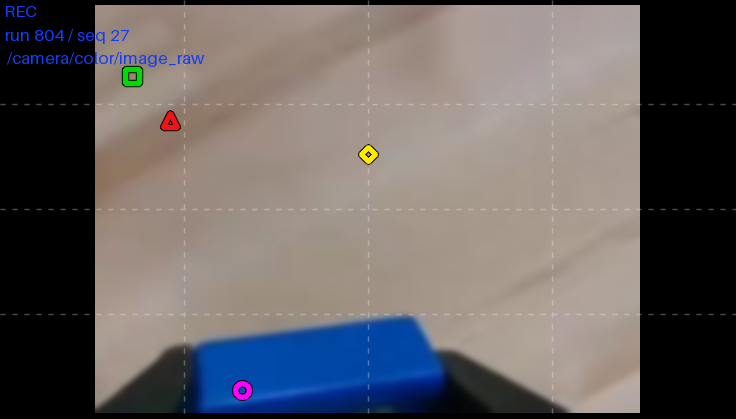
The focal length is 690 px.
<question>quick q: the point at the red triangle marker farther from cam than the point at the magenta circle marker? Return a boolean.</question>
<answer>True</answer>
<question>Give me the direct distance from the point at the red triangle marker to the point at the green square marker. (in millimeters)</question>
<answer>14</answer>
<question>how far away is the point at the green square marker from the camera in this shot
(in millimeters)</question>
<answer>159</answer>
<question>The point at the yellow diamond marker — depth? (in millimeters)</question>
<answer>183</answer>
